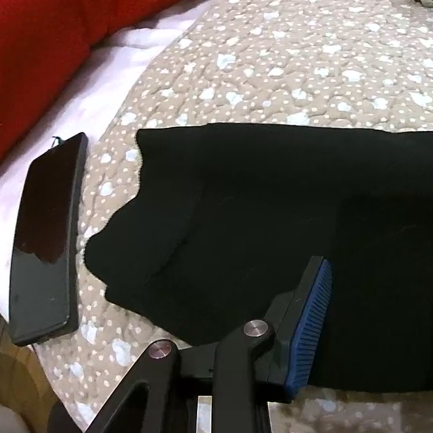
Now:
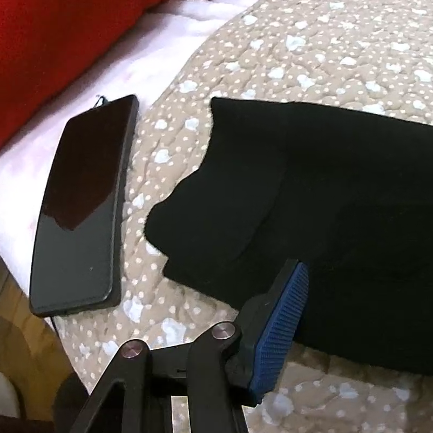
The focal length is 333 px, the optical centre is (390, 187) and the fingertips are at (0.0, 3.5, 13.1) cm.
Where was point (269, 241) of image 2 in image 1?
[186, 262]
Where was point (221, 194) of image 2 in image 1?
[149, 221]
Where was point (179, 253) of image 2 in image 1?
[115, 279]
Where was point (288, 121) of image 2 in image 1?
[202, 143]
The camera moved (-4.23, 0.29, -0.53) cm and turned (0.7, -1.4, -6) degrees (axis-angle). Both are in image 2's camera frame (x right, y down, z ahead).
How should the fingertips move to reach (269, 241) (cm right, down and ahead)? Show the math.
In image 1: (186, 262)
Lens distortion: too large to triangulate
Depth by eye ≈ 14.1 cm
Right of the camera ≈ -5.4 cm
Down from the camera ≈ 2.4 cm
From the fingertips = (right, down, depth) − fingertips = (-5.4, 2.4, 14.1) − (0.0, 3.5, 13.1) = (-5.4, -1.1, 1.0) cm
Between the fingers? no
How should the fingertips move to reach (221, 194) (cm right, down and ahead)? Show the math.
In image 1: (149, 221)
Lens distortion: too large to triangulate
Depth by eye ≈ 14.7 cm
Right of the camera ≈ -8.2 cm
Down from the camera ≈ 0.3 cm
From the fingertips = (right, down, depth) − fingertips = (-8.2, 0.3, 14.7) − (0.0, 3.5, 13.1) = (-8.2, -3.2, 1.6) cm
Between the fingers? no
